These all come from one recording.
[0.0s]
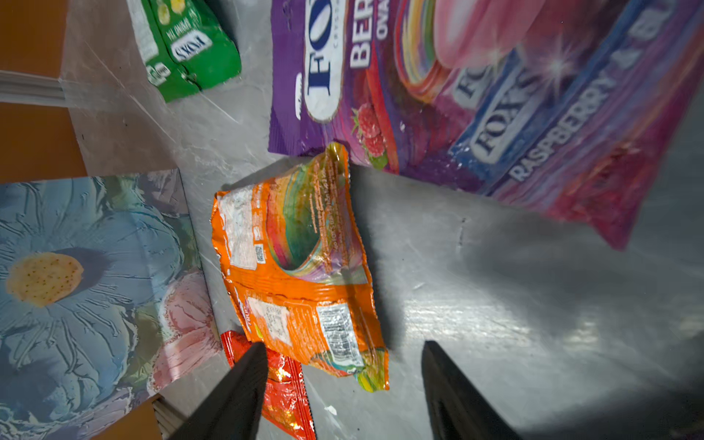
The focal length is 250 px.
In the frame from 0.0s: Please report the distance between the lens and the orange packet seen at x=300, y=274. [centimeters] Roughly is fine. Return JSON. {"answer_cm": 13}
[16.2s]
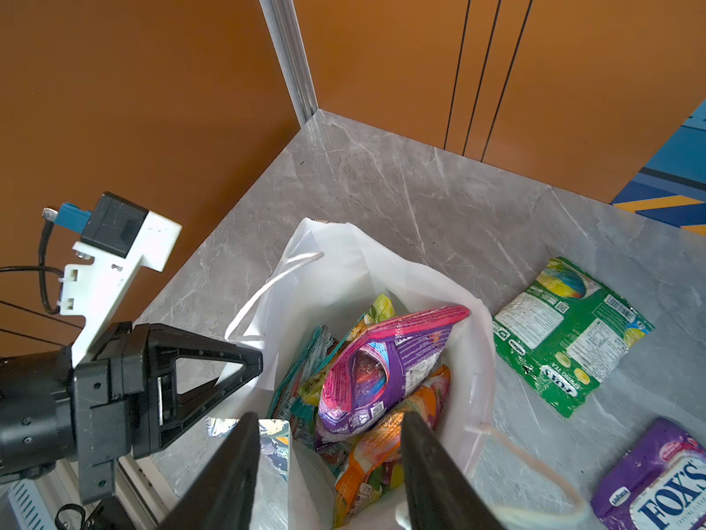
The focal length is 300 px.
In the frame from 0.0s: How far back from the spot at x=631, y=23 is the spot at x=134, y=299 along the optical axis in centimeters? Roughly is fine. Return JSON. {"answer_cm": 18}
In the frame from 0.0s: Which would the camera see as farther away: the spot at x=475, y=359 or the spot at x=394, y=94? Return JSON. {"answer": "spot at x=475, y=359"}
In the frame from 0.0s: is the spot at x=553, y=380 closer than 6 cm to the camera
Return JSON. {"answer": false}
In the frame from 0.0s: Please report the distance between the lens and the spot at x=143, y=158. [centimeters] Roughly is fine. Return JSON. {"answer_cm": 34}
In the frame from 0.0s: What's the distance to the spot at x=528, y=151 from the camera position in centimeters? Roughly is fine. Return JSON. {"answer_cm": 7}
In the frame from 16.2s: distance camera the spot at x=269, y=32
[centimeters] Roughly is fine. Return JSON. {"answer_cm": 55}
